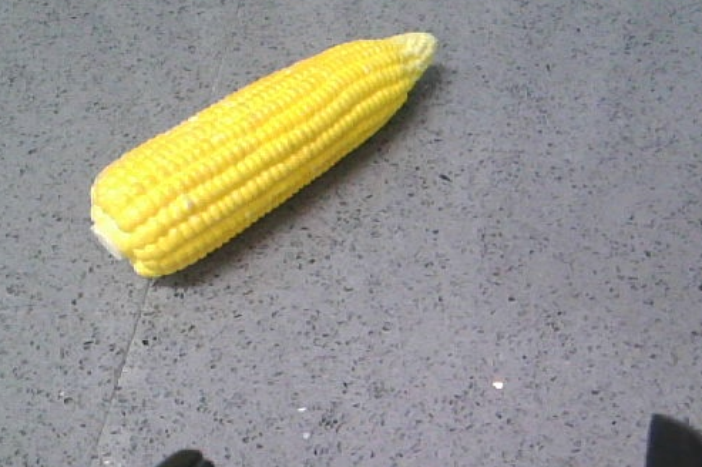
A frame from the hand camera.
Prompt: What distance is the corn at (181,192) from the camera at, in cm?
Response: 27.1 cm

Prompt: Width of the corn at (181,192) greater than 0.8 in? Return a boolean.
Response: true

